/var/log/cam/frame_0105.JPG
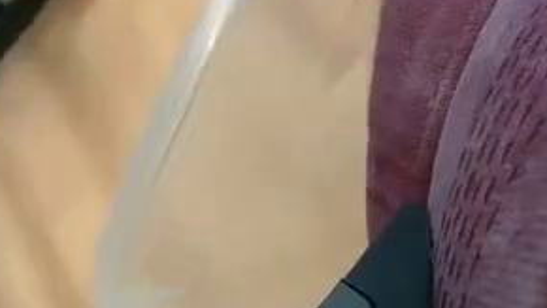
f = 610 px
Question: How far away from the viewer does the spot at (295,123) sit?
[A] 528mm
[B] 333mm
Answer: [B]

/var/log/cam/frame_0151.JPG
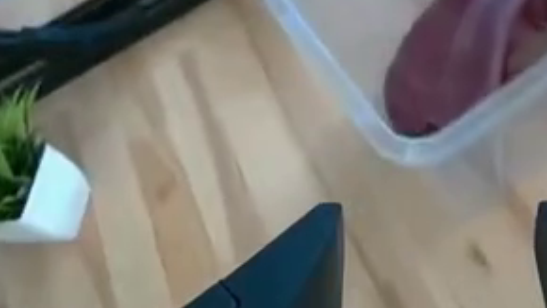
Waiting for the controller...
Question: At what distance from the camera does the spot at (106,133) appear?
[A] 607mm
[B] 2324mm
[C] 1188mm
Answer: [A]

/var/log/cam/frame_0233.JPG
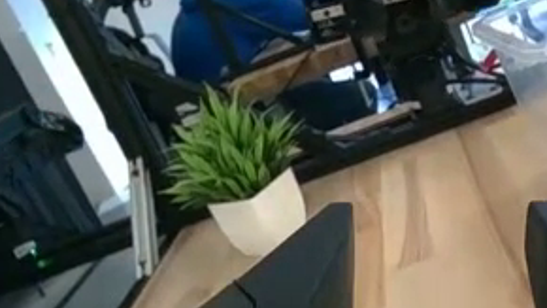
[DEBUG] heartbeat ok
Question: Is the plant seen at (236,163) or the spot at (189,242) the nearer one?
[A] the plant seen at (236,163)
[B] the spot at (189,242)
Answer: [A]

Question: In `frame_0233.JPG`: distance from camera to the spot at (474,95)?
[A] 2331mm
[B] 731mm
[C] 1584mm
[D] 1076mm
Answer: [B]

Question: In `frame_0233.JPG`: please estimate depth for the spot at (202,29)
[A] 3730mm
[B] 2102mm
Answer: [B]

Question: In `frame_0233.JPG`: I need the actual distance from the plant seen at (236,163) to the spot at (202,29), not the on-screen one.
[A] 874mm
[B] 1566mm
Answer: [B]

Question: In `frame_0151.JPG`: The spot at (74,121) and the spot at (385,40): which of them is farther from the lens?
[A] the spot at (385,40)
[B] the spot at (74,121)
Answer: [B]

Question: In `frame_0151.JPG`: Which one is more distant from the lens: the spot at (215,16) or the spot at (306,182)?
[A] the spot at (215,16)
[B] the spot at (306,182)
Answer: [A]

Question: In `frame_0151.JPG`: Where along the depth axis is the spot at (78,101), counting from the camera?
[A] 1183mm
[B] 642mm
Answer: [B]

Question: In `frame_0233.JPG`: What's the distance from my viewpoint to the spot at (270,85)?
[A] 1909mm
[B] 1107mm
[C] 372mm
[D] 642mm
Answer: [A]

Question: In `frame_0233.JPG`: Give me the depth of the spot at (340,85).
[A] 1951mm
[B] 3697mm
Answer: [A]

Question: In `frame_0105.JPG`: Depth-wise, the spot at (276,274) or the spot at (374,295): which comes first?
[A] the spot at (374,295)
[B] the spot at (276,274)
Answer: [A]

